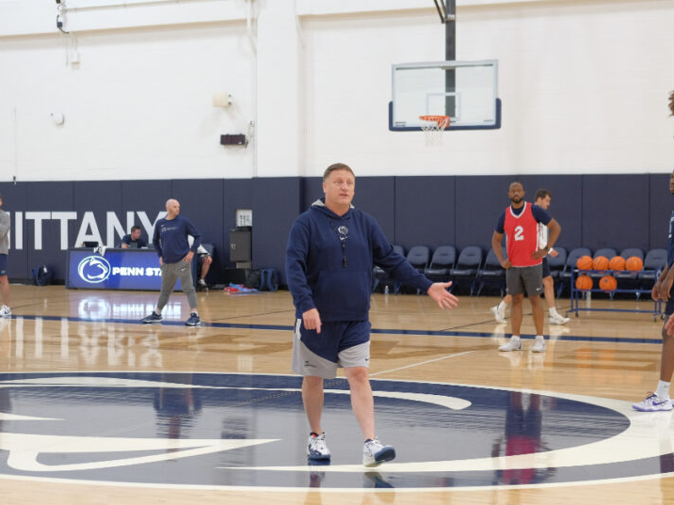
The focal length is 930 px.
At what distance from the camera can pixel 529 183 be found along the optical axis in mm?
18846

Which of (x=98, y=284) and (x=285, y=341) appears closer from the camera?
(x=285, y=341)

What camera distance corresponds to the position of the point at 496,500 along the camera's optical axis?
4.68 meters

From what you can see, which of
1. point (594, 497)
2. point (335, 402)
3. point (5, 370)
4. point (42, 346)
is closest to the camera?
point (594, 497)

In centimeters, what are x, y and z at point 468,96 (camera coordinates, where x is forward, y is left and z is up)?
(1711, -242, 288)

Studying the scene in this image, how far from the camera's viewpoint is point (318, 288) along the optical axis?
5.38 metres

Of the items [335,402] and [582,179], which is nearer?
[335,402]

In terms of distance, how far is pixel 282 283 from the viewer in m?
20.9

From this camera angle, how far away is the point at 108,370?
923 centimetres

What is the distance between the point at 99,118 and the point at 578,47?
36.8 ft

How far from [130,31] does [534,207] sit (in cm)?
1438

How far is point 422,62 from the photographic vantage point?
17.5m

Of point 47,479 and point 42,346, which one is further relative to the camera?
point 42,346

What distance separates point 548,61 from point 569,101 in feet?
2.97

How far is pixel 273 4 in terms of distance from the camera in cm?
2044

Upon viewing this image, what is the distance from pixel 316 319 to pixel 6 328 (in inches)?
360

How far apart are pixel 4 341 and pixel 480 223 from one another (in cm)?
1063

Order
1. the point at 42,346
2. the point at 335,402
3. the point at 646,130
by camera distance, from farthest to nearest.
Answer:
the point at 646,130
the point at 42,346
the point at 335,402

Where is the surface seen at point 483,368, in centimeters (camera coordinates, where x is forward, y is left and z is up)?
(924, -146, -115)

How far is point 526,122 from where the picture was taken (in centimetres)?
1877

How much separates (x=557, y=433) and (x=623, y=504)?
165 centimetres

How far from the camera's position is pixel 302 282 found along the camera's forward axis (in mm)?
5255

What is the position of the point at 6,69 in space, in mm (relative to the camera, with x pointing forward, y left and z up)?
(23203, 8196, 4549)
